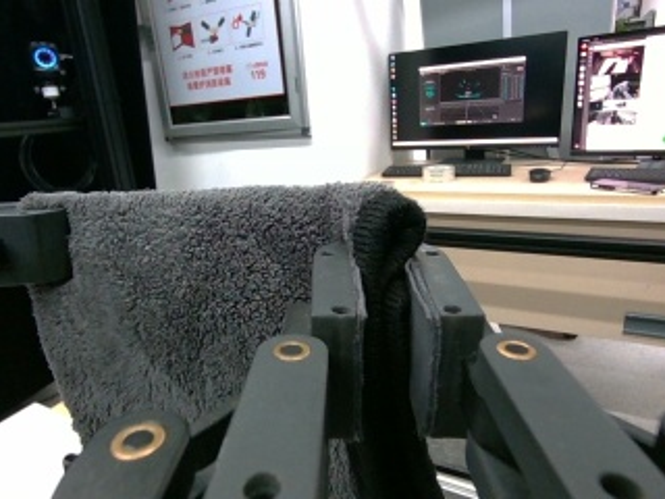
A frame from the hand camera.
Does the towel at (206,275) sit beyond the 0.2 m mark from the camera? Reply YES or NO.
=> NO
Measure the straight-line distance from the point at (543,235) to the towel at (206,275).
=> 0.9 m
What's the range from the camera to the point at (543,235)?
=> 0.9 m
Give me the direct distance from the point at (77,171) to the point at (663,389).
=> 2.1 m
